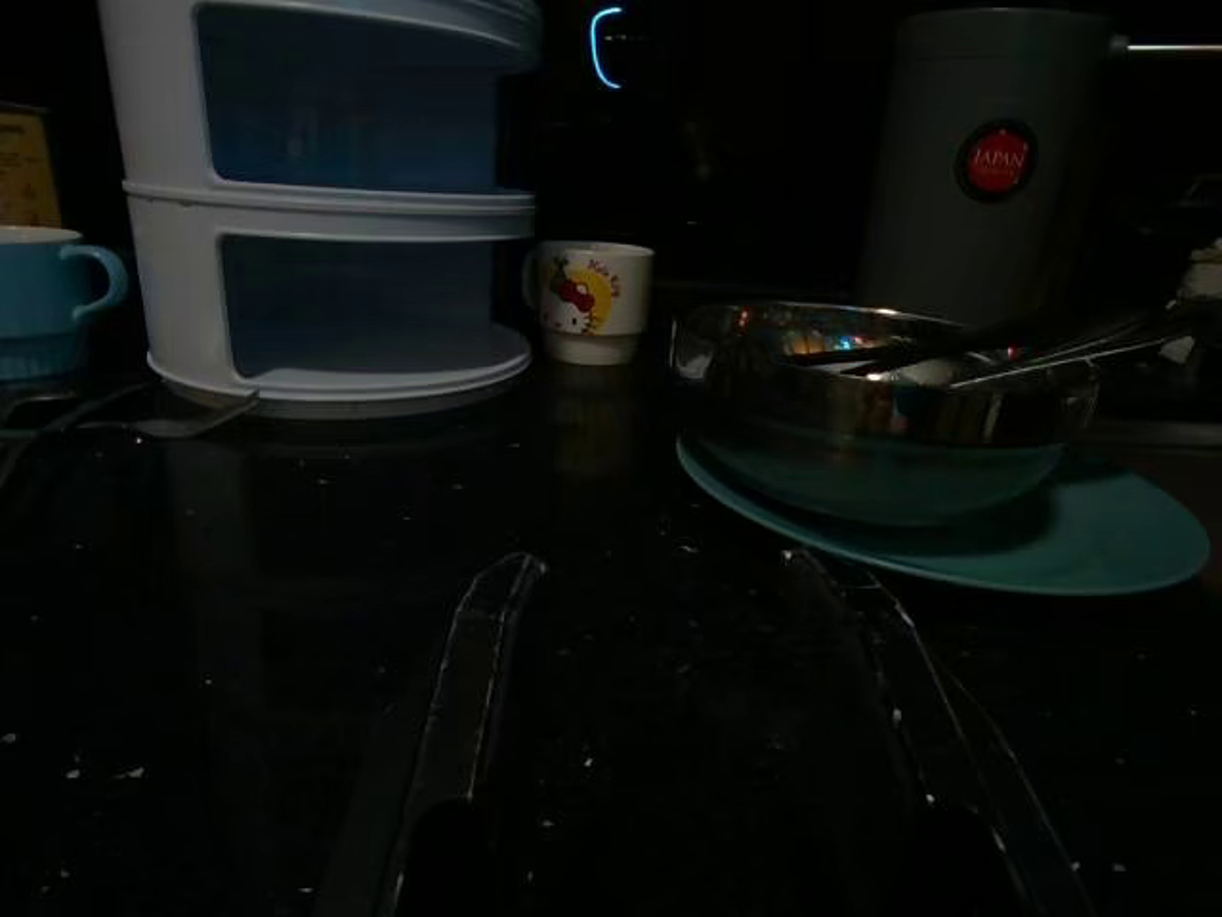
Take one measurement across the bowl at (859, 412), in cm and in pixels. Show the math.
Actual span ≈ 15.0 cm
Opposite edges: (677, 378), (1063, 452)
Span in pixels = √((1063 − 677)² + (452 − 378)²) = 393 px
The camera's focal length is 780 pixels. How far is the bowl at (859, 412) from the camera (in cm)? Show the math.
Depth = focal length × actual span ÷ span in pixels = 780 × 15.0 ÷ 393 = 29.8 cm
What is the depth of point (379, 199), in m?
0.390
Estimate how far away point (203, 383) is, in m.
0.415
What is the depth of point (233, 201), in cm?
37.7
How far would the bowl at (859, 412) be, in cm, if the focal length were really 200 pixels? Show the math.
Depth = focal length × actual span ÷ span in pixels = 200 × 15.0 ÷ 393 = 7.6 cm
